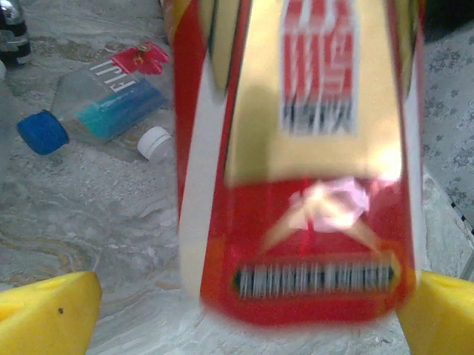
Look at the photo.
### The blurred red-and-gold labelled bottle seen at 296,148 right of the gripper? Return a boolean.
True

